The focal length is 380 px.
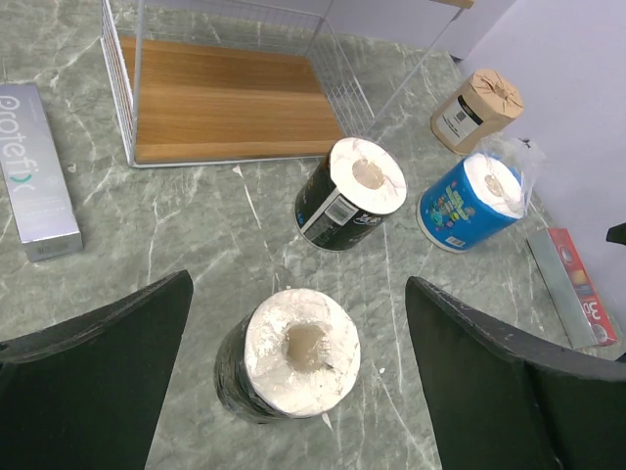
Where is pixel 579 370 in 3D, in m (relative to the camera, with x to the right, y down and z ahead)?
(0.043, 0.021, 0.060)

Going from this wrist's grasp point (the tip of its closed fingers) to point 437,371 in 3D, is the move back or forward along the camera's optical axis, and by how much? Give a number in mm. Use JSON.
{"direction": "back", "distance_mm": 39}

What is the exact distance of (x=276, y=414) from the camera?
0.925ft

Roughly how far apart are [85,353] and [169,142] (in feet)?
1.301

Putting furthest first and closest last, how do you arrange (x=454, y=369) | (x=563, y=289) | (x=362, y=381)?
(x=563, y=289), (x=362, y=381), (x=454, y=369)

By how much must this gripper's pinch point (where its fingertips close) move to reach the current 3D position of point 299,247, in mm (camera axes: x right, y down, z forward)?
(-8, -6, 314)

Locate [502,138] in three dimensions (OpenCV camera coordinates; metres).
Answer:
(0.258, -0.134, 0.515)

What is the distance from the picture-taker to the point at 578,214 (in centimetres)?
74.5

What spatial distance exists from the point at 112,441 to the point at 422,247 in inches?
19.84

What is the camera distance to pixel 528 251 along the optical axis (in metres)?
0.655

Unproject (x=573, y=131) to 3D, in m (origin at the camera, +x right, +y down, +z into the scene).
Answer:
(0.505, -0.204, 0.729)

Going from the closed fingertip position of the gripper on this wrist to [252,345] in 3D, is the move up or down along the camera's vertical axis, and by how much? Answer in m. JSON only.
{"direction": "down", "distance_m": 0.062}

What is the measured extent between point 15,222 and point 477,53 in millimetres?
928

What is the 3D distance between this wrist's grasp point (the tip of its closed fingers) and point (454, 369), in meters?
0.069

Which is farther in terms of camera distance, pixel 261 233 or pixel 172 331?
pixel 261 233

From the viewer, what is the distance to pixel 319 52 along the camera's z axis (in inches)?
26.03

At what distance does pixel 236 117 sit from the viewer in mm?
496

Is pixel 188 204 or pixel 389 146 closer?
pixel 188 204

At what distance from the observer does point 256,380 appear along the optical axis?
273 mm

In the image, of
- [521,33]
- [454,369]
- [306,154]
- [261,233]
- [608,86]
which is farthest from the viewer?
[521,33]

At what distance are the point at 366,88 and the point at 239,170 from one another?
324mm

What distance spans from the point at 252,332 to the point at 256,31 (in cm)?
52.3

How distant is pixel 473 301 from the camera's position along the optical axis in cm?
54.5

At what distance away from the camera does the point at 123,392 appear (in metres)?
0.098

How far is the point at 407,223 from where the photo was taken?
56.1cm

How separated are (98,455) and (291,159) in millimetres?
462

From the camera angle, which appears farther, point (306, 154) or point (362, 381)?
point (306, 154)
